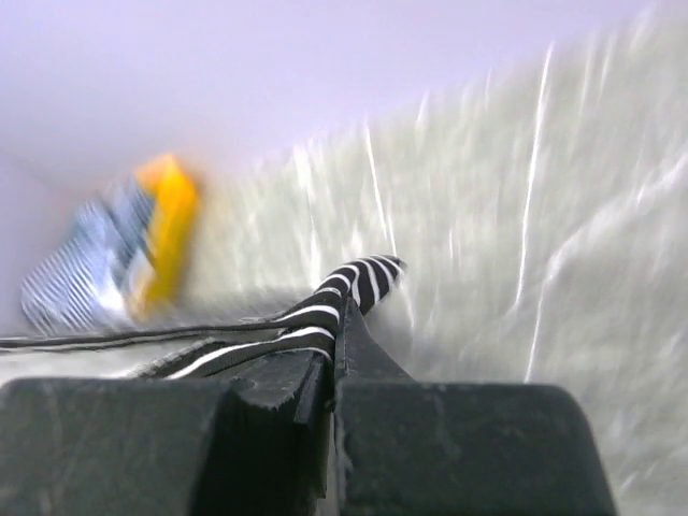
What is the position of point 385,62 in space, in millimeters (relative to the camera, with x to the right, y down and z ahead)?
(41, -241, 525)

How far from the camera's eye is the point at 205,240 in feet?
2.18

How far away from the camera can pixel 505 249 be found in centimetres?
40.4

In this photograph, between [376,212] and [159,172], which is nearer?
[376,212]

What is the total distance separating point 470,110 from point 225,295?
1.307ft

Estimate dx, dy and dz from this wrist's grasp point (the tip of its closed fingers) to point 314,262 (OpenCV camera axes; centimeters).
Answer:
(-4.2, -1.0, 37.3)

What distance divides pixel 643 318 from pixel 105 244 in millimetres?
658

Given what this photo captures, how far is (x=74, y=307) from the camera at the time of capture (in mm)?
620

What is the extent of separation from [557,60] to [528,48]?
4.2cm

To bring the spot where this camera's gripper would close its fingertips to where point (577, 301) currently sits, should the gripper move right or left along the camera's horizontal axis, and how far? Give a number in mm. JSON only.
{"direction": "right", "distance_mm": 194}

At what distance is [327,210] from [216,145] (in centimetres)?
25.7

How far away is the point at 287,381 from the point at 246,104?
591 millimetres

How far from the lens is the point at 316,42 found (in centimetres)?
50.8

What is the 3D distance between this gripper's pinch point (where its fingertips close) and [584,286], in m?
0.29

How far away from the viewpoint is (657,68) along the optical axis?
403 millimetres

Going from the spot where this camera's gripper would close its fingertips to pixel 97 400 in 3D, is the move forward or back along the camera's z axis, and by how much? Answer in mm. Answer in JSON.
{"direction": "back", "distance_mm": 116}

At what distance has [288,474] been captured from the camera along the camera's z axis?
60 millimetres

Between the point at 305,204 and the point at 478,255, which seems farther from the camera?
the point at 305,204

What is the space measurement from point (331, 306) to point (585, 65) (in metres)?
0.46

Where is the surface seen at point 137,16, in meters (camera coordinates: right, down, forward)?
(-0.254, -0.282, 0.493)

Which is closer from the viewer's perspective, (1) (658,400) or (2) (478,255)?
(1) (658,400)

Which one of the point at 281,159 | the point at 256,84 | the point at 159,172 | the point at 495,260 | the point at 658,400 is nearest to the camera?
the point at 658,400

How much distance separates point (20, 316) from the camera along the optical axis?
68.4 cm

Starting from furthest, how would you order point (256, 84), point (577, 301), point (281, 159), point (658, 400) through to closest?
point (281, 159), point (256, 84), point (577, 301), point (658, 400)

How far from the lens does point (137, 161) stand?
731 millimetres

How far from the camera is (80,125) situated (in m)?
0.66

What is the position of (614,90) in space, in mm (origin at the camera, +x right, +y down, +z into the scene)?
(260, -164, 415)
